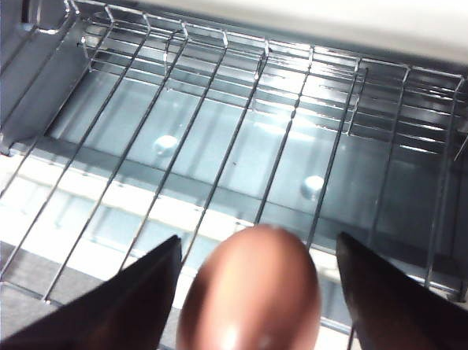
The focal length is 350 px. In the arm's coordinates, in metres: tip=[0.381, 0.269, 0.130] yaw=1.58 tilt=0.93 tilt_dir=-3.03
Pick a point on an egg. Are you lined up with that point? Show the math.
Egg: pixel (250, 292)
Where the gripper would land if lowered straight down: (261, 245)
Error right in the image ~ 0.000 m
Error up in the image ~ -0.019 m
Image right, in the arm's axes = (cos(yaw), sin(yaw)) = (cos(1.58), sin(1.58)) = (-0.009, 1.000)
Image up, in the arm's axes = (-sin(yaw), cos(yaw)) = (-1.000, -0.009)
Move = error right * image right + error up * image up = 0.000 * (-0.009, 1.000) + (-0.019) * (-1.000, -0.009) = (0.019, 0.000) m
Target = tip + move = (0.381, 0.269) + (0.019, 0.000) = (0.400, 0.269) m
Distance to move = sqrt(0.019**2 + 0.000**2) = 0.019 m
Lined up (within 0.02 m)? 0.019 < 0.02, so yes
